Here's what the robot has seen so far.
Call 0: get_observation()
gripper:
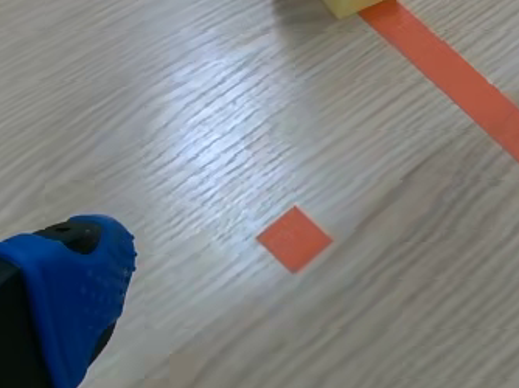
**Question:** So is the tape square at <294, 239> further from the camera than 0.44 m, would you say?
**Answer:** No.

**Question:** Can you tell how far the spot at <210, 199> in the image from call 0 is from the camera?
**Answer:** 0.232 m.

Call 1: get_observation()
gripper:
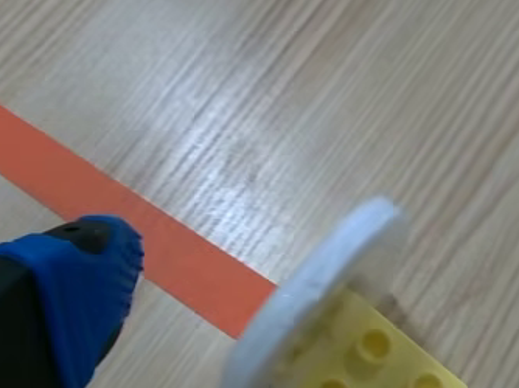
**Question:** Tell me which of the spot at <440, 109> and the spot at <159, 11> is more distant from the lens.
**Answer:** The spot at <159, 11>.

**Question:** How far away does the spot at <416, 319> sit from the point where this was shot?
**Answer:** 0.181 m.

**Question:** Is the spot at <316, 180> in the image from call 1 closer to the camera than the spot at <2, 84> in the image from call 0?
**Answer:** Yes.

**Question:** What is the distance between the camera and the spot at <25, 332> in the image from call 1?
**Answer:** 0.091 m.

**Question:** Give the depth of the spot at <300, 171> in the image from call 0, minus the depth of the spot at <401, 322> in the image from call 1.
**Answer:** 0.055 m.

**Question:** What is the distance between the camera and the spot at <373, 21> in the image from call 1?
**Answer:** 0.225 m.

